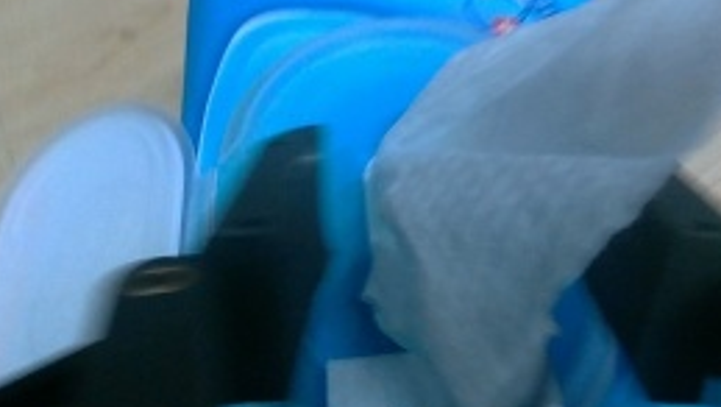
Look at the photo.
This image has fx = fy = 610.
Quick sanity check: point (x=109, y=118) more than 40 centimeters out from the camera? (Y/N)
N.
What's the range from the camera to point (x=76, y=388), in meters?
About 0.057 meters.
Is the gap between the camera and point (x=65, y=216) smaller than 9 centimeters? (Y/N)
N.
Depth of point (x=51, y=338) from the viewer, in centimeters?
About 12.9 centimeters.
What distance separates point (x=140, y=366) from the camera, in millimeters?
About 57 millimeters.
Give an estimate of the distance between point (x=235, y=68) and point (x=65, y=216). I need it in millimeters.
About 54 millimeters.
